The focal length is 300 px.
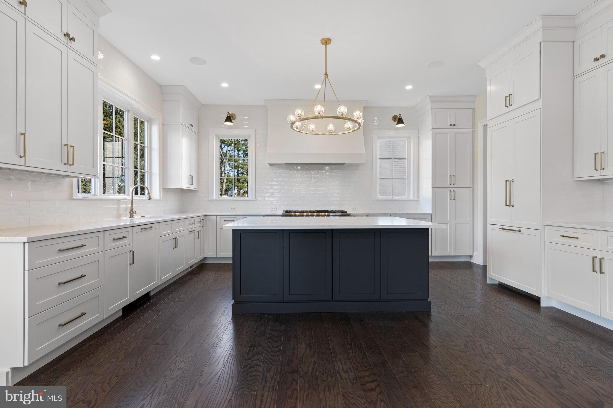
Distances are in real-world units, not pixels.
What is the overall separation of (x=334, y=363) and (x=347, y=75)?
3.89 metres

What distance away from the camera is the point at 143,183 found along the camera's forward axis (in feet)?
15.0

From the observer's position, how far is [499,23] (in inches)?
125

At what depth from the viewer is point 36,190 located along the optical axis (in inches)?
102

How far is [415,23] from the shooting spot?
3.16 m

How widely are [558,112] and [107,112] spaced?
5155 millimetres

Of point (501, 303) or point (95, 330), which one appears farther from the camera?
point (501, 303)

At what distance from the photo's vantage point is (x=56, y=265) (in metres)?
2.04

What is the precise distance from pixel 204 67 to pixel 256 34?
47.6 inches

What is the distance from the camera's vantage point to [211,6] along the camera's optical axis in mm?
2898

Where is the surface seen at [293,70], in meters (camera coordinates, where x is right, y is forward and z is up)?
(-0.19, 4.30, 1.92)

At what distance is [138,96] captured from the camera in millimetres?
4156

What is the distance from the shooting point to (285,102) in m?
5.52

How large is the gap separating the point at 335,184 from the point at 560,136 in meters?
3.52

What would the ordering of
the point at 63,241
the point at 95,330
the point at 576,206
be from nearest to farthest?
the point at 63,241
the point at 95,330
the point at 576,206

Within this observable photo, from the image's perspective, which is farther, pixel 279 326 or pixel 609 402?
pixel 279 326

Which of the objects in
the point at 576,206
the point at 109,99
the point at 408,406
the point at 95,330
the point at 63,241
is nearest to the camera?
the point at 408,406

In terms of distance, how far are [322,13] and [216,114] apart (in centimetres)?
345

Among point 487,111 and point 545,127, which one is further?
point 487,111

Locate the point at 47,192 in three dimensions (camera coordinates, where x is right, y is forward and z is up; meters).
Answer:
(-2.35, 2.70, 0.11)

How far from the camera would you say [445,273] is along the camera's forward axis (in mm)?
4574

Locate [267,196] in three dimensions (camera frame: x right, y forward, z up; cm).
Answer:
(-77, 593, 15)

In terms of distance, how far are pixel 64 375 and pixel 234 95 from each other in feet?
15.1
